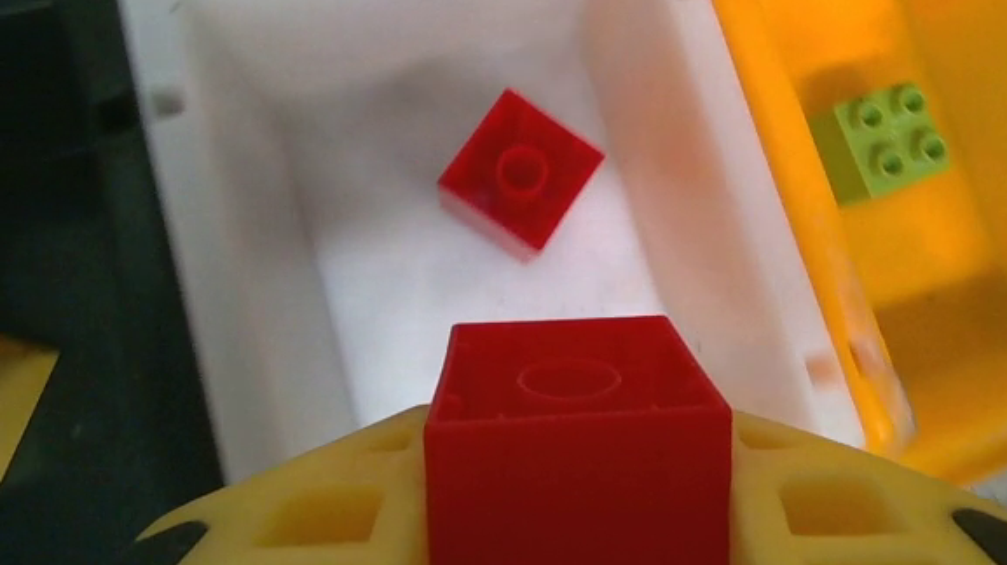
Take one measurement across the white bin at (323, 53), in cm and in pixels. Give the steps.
Actual span ≈ 12.0 cm
Edge pixels: (174, 253), (759, 145)
Span in the image = √((759 - 174)² + (253 - 145)²) = 595 px
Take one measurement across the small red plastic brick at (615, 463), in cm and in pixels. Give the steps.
Actual span ≈ 2.9 cm
Edge pixels: (426, 463), (730, 463)
Span in the image = 730 - 426 = 304 px
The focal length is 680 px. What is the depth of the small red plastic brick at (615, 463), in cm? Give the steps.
Distance from the camera = focal length × actual span / span in the image = 680 × 2.9 / 304 = 6.5 cm
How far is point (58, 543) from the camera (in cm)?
18.1
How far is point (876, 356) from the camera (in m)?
0.141
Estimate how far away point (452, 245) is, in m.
0.210
